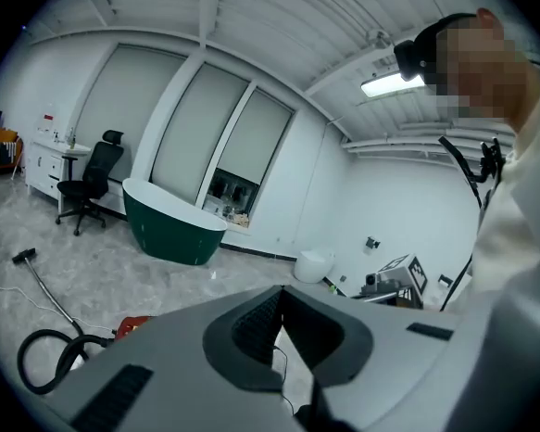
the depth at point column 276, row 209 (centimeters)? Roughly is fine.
Depth: 229 centimeters.

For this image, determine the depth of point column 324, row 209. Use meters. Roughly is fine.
I'd say 2.59 meters.

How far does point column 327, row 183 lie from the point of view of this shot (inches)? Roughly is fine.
Roughly 97 inches.

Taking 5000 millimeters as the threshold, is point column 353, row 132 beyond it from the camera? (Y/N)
N

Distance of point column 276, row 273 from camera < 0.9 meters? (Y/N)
N

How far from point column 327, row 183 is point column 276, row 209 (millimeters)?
It comes to 1099 millimeters.

